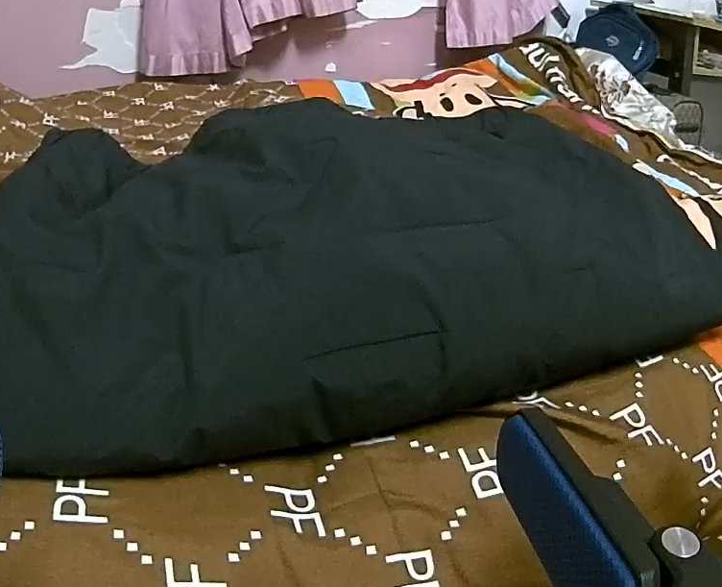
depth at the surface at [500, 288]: 313 millimeters.
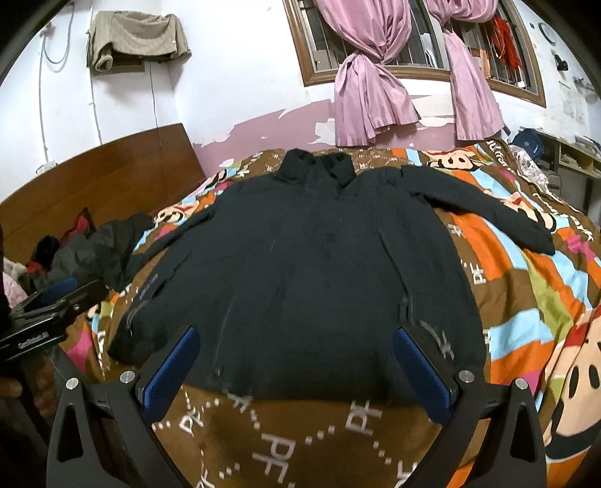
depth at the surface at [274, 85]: 1093 millimeters.
